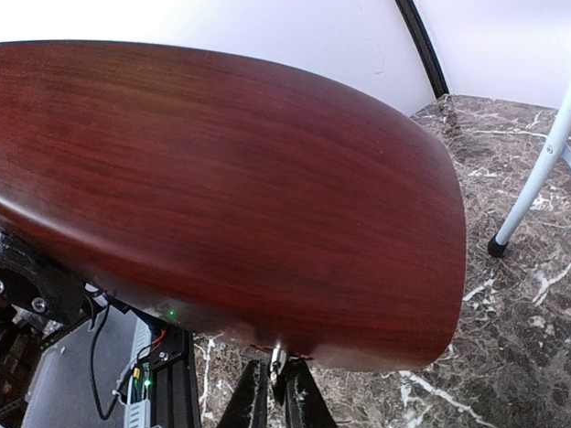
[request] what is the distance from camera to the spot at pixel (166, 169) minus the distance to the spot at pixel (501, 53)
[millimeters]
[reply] about -396 mm
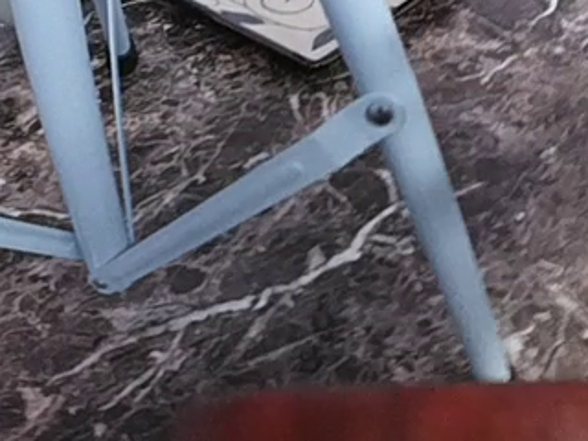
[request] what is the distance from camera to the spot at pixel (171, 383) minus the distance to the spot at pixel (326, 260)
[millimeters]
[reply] about -43 mm
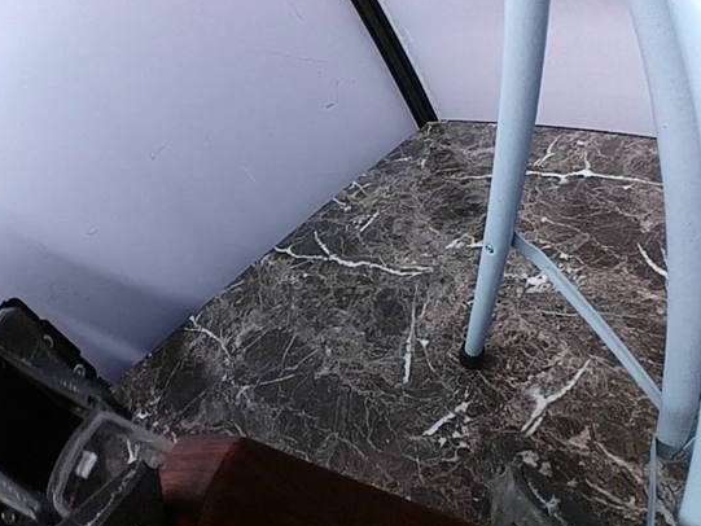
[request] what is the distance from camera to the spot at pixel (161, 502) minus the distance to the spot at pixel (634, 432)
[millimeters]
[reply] about -131 mm
